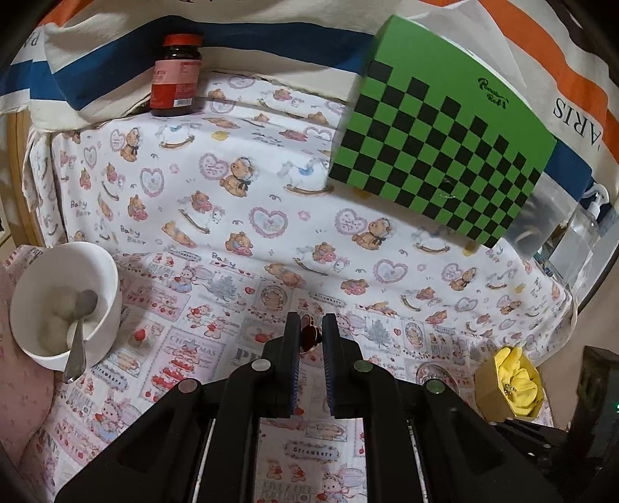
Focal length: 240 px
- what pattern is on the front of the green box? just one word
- checkered
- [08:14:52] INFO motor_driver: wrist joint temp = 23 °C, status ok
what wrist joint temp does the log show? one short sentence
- the log shows a wrist joint temp of 23 °c.
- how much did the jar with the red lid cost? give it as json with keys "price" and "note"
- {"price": null, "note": "can't tell the price from the photo"}
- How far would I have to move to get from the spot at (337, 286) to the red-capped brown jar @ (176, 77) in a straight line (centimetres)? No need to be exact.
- 30 centimeters
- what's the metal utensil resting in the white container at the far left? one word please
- spoon
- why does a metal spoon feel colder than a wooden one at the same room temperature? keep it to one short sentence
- metal conducts heat away from your hand faster than wood does.
